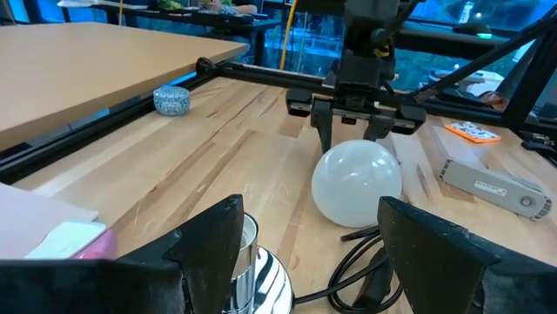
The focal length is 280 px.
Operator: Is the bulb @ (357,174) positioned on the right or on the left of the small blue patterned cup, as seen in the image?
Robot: right
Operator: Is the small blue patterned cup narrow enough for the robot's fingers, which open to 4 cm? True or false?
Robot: false
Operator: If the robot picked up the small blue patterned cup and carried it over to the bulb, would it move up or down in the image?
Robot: down
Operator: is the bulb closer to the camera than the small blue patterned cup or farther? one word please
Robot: closer
